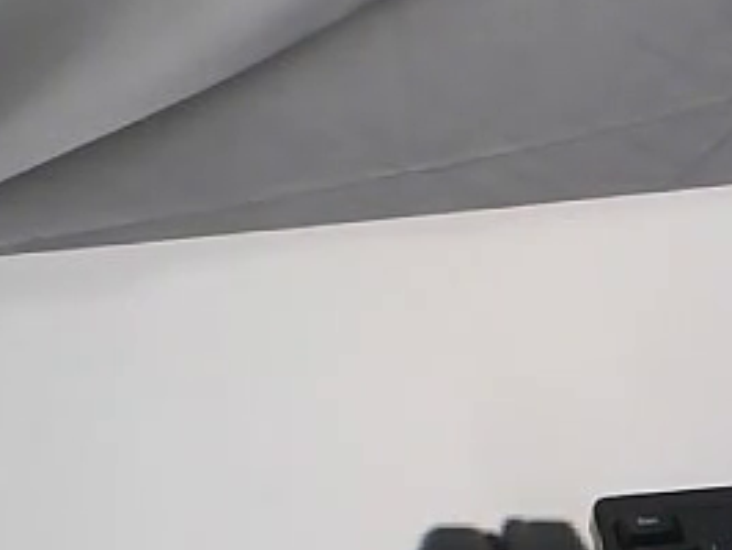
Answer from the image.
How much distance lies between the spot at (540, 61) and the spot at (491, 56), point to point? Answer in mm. 39 millimetres.
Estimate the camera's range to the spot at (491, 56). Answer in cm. 101 centimetres.
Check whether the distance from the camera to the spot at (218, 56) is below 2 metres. Yes.
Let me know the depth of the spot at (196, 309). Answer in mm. 572 millimetres.
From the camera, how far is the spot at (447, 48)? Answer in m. 1.00 metres.
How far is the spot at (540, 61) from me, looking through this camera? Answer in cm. 102 centimetres.
